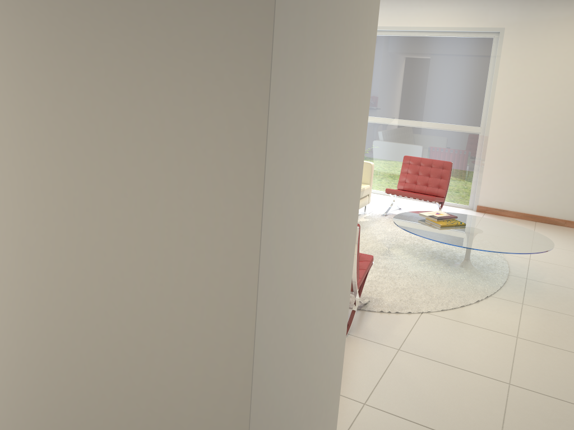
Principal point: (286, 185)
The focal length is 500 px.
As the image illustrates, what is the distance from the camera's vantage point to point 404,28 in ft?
25.3

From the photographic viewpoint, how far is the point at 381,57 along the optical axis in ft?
26.3

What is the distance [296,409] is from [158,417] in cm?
49

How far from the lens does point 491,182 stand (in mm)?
7438

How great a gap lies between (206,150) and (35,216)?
33.3 inches

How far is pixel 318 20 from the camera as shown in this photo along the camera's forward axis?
1.49 m

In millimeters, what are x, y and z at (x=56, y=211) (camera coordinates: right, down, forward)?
(-827, 94, 1783)

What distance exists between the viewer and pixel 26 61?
1.74 m

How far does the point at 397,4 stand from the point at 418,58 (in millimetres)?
894

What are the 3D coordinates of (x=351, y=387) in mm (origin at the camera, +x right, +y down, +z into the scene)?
(378, 1189, 2925)

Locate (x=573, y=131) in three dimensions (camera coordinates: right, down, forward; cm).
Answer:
(395, -74, 685)

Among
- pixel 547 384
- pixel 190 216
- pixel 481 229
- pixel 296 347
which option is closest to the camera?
pixel 190 216

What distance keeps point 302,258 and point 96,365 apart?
87cm

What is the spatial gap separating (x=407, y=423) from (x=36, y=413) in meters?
1.81

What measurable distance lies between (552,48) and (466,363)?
529 centimetres

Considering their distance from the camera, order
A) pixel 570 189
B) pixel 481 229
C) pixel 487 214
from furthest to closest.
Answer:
pixel 487 214 → pixel 570 189 → pixel 481 229

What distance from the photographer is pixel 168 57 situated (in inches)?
56.8

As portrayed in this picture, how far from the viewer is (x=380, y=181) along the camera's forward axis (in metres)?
8.32

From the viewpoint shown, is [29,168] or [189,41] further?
[29,168]

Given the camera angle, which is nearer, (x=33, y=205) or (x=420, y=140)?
(x=33, y=205)

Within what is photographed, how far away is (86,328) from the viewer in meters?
1.80

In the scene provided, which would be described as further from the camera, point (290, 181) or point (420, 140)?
point (420, 140)

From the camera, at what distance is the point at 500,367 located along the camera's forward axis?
3.25 m
